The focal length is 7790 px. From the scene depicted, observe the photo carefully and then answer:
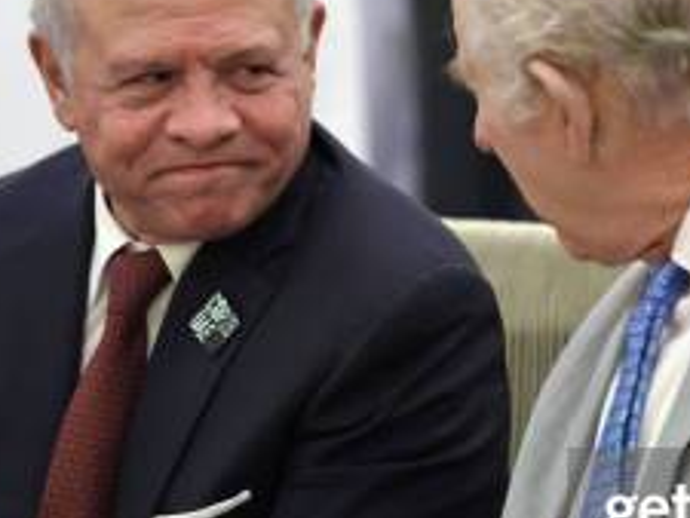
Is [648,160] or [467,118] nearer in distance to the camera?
[648,160]

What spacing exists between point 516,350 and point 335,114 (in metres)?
2.21

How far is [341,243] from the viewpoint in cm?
814

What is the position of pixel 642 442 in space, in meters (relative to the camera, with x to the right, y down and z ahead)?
(0.27, 0.17, 7.15)

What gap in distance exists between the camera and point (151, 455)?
8109mm

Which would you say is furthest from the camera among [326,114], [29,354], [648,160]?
[326,114]

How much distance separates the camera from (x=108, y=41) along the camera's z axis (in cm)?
810

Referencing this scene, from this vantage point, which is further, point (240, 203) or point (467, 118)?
point (467, 118)

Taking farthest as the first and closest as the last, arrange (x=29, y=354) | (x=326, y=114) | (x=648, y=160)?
(x=326, y=114) > (x=29, y=354) > (x=648, y=160)

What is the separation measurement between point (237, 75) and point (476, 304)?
0.35 metres

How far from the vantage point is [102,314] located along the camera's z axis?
332 inches

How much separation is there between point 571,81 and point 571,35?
70 mm

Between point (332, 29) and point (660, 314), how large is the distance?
3628 mm

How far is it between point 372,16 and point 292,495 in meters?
4.34

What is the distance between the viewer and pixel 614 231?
23.6 feet

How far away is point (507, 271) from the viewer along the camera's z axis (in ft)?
28.4

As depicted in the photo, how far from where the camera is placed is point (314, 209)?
8.25 metres

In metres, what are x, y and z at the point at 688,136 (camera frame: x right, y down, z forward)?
(0.31, -0.11, 7.08)

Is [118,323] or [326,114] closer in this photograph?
[118,323]

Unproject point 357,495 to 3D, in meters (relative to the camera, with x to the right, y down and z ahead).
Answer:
(0.01, 0.24, 7.90)

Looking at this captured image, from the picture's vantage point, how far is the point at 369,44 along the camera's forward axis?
40.3ft

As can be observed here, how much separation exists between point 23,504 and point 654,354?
1263 mm

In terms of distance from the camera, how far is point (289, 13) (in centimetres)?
810
